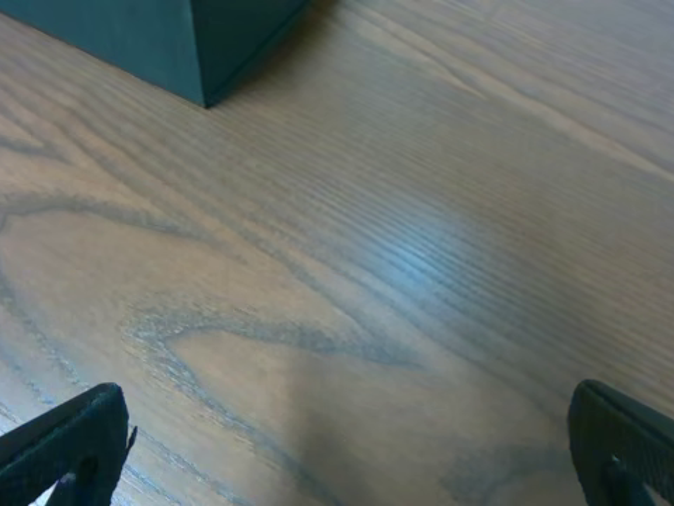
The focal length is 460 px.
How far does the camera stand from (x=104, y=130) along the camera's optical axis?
235 millimetres

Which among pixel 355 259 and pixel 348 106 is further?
pixel 348 106

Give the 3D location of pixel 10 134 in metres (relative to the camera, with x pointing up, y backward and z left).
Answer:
(0.059, -0.226, 0.163)

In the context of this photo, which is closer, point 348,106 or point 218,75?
point 218,75

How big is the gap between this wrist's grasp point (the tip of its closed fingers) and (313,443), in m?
0.09

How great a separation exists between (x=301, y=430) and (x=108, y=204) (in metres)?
0.14

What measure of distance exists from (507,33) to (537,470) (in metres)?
0.29

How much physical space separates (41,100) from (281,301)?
0.17m

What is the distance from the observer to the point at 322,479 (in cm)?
16.9

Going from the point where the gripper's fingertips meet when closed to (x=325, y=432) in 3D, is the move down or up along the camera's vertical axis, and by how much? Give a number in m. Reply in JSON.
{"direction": "down", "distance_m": 0.035}

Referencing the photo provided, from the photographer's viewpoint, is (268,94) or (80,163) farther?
(268,94)

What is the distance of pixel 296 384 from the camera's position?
185 mm

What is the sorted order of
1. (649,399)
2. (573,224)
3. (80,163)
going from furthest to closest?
1. (573,224)
2. (80,163)
3. (649,399)

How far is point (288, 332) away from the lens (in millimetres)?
195

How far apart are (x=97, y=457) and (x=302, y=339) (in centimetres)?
11.1

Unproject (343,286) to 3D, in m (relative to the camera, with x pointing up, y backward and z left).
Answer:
(-0.015, -0.209, -0.003)

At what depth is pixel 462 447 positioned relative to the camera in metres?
0.18

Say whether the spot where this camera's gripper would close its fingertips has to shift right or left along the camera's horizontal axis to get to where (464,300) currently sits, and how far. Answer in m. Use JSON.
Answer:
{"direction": "right", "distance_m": 0.059}

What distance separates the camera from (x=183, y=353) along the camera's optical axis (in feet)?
0.61

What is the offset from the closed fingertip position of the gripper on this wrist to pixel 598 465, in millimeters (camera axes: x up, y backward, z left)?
(-4, 13, -47)

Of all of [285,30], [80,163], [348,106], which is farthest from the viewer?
[285,30]

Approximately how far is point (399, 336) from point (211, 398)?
0.08 meters

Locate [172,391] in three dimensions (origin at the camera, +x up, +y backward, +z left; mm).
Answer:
(-54, -177, 64)

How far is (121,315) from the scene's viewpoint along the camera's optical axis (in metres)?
0.19

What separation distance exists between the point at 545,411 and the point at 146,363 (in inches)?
6.55

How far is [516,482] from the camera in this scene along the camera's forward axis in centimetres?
17.6

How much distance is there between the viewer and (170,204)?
8.60 inches
